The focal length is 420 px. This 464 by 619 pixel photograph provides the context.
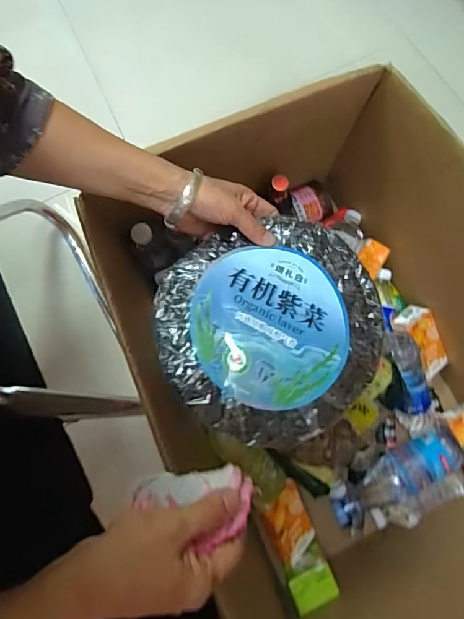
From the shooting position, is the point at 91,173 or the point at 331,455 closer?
the point at 91,173

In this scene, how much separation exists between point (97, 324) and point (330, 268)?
66.7 cm

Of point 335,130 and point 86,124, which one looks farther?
point 335,130

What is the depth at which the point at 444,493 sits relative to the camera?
34.17 inches

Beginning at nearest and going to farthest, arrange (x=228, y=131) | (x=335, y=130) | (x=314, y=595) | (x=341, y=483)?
(x=228, y=131) → (x=335, y=130) → (x=314, y=595) → (x=341, y=483)

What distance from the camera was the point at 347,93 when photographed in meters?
0.52

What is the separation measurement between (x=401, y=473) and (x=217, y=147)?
0.61 meters

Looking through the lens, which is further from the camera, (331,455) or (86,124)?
(331,455)

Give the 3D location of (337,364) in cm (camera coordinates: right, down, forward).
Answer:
(9.2, 3.6, 40.7)

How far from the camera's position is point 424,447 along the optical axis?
81.8 cm

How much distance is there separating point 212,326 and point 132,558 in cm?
16.2

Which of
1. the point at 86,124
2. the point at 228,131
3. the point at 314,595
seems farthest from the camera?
the point at 314,595

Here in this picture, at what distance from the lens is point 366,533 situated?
88.9cm

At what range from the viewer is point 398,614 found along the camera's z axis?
691 mm

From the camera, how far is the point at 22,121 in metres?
0.31

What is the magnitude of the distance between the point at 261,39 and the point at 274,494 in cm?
158.9

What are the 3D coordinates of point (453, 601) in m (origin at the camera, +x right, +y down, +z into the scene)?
(0.267, 0.322, 0.665)

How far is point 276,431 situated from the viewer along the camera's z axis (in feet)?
1.31

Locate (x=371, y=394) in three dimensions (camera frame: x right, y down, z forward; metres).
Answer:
(0.217, 0.109, 0.746)

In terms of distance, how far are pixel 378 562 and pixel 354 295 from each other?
548 mm

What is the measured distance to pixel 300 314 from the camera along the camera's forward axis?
1.348 ft

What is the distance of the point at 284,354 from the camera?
0.40 m

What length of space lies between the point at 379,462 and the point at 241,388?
52.5 cm
